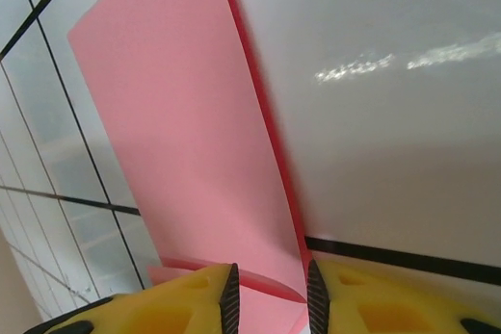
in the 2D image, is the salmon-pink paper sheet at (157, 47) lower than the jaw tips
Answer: no
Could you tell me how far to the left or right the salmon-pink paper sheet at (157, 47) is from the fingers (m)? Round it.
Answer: left by 0.04
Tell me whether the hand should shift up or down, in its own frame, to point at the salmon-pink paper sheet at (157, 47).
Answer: up
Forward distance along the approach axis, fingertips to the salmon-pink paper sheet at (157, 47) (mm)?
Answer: 48
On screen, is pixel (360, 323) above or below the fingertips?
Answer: below
